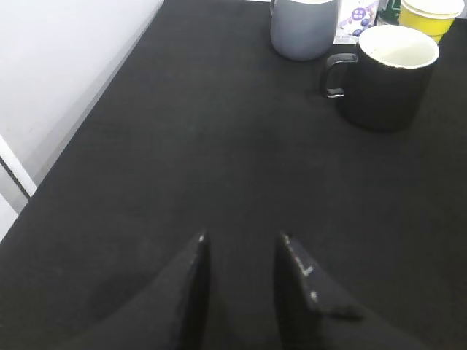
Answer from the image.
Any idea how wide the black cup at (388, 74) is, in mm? 105 millimeters.
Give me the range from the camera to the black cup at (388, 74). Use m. 0.361 meters.
